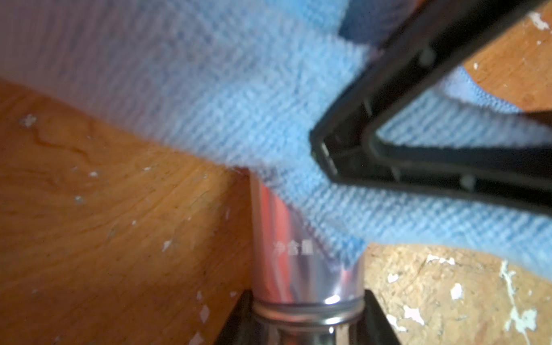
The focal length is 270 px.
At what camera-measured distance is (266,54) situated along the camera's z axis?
0.057 meters

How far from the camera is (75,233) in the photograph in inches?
3.87

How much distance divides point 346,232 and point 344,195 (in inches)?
0.45

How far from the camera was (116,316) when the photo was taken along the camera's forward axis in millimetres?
98

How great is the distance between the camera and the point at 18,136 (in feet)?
0.324

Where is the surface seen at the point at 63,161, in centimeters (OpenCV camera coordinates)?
(-7.1, -0.4, 9.9)

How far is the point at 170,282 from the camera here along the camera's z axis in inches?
3.93

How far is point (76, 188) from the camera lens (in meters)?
0.099

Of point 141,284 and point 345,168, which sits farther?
point 141,284

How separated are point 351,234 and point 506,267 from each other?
94mm

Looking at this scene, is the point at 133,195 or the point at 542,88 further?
the point at 542,88

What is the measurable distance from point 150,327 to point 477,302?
0.419 ft

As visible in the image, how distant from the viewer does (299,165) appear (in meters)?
0.069

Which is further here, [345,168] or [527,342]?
[527,342]

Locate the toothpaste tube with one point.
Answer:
(283,239)

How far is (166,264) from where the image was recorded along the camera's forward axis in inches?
3.94

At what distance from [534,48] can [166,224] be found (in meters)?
0.193

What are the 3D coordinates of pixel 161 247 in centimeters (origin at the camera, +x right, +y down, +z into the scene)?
(-3.9, 2.4, 10.0)
